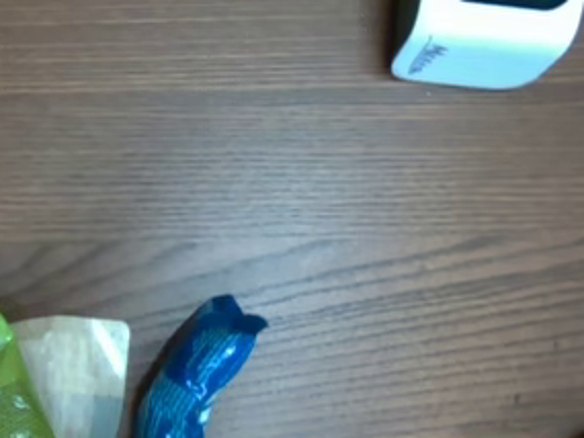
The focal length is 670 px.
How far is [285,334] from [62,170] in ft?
0.543

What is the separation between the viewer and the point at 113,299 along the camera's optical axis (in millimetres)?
381

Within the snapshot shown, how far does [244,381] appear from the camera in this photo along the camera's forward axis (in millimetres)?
390

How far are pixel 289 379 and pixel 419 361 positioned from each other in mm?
80

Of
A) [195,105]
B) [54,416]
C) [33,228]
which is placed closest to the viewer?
[54,416]

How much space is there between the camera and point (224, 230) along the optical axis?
40.0cm

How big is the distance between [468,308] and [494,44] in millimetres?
154

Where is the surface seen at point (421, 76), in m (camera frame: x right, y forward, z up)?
(0.076, 0.430, 0.086)

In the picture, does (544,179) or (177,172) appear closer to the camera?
(177,172)

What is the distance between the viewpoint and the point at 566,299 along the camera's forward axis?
0.438m

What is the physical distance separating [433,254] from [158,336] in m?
0.175

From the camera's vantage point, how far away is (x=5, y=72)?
0.387 metres

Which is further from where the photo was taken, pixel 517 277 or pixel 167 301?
pixel 517 277

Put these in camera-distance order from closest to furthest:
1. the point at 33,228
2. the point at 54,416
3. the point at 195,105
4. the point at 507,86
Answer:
the point at 54,416
the point at 33,228
the point at 195,105
the point at 507,86

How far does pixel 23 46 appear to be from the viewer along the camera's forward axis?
1.284 feet

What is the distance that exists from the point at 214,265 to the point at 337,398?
0.356 feet

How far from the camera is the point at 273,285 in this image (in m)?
0.401

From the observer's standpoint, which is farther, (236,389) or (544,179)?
(544,179)

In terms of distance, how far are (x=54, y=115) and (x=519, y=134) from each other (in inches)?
11.36

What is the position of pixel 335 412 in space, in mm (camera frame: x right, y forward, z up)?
(25, 398, -116)

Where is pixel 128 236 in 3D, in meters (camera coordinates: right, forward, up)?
(-0.098, 0.388, -0.010)

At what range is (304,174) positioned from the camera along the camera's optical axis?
0.415 meters

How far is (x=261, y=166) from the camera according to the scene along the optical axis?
16.15 inches
